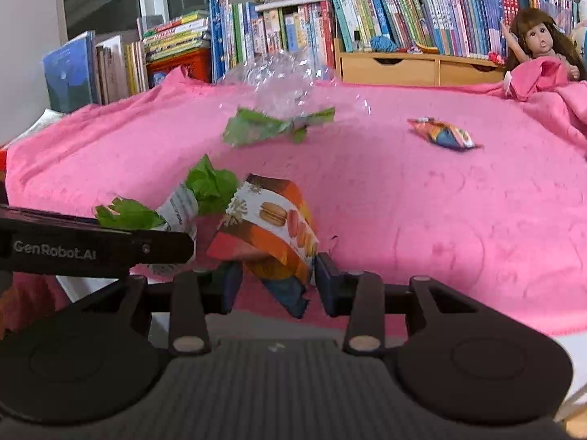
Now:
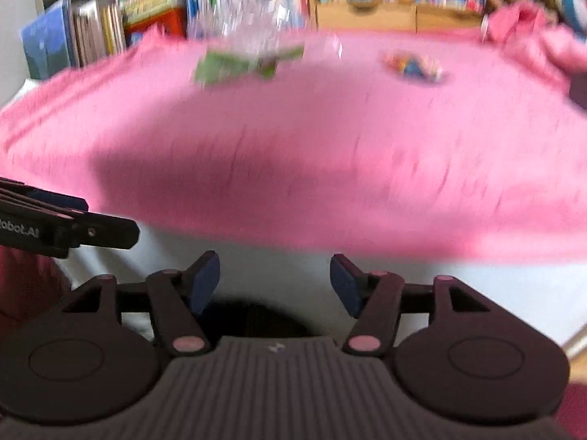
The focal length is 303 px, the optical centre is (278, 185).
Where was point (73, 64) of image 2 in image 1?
[95, 99]
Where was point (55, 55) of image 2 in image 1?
[76, 88]
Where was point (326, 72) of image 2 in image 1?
[357, 138]
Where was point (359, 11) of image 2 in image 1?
[383, 62]
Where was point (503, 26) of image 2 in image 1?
[526, 82]
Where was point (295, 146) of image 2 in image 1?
[335, 233]
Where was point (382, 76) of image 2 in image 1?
[412, 144]
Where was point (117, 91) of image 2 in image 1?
[140, 137]
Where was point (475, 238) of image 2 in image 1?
hidden
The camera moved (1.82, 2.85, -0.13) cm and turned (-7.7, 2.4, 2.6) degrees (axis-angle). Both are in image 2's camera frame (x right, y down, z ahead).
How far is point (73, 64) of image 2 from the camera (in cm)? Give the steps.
Same point in image 1: (95, 99)
Lens distortion: too large to triangulate
Depth ≈ 59.1 cm
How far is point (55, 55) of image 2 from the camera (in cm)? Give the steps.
Same point in image 1: (76, 88)
Lens distortion: too large to triangulate
Depth ≈ 56.0 cm
